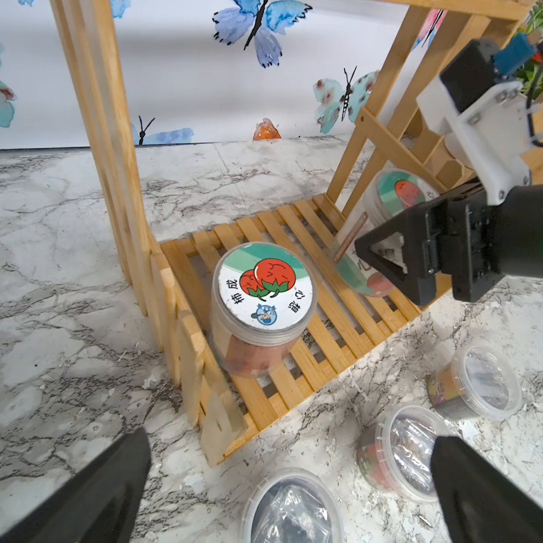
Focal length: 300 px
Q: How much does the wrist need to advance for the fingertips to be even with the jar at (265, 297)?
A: 13.5 centimetres
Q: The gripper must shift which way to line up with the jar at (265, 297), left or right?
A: left
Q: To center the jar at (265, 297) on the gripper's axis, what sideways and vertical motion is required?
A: 1.8 centimetres left, 2.8 centimetres down
